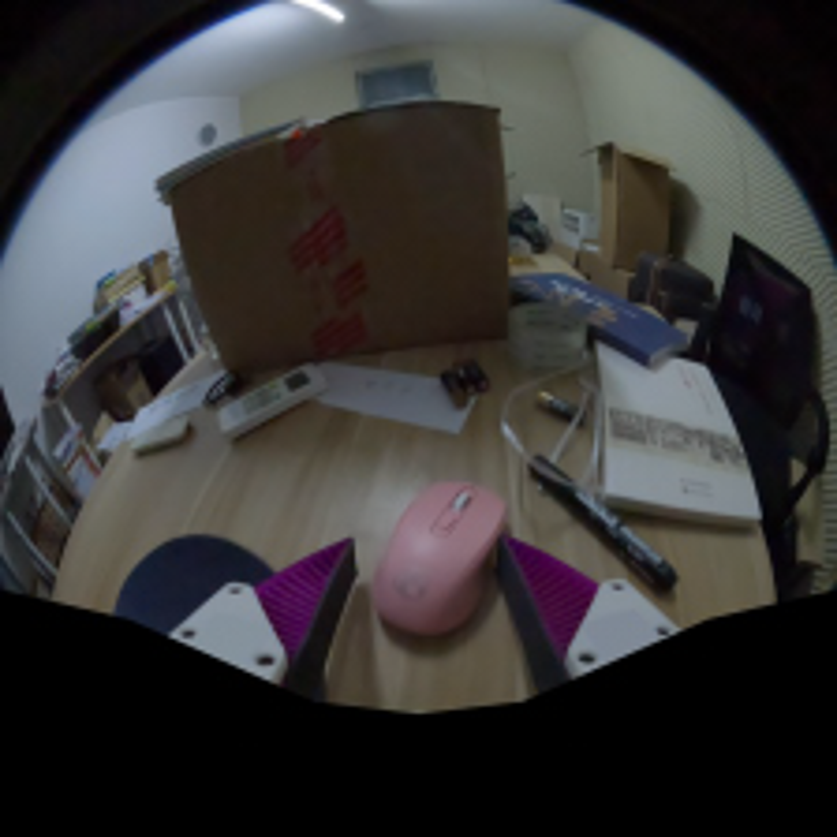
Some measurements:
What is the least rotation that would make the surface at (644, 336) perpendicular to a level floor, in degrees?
84 deg

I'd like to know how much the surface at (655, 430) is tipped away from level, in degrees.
1 deg

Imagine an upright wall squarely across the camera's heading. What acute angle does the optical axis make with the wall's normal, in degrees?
41 deg

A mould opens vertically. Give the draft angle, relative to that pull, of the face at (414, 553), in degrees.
78 deg

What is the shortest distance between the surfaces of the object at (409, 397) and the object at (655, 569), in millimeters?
81 mm

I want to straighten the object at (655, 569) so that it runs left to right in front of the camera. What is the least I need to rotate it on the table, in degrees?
59 deg

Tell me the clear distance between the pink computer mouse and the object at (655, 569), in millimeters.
57 mm

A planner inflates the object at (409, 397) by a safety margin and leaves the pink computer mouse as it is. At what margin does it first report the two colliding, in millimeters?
104 mm

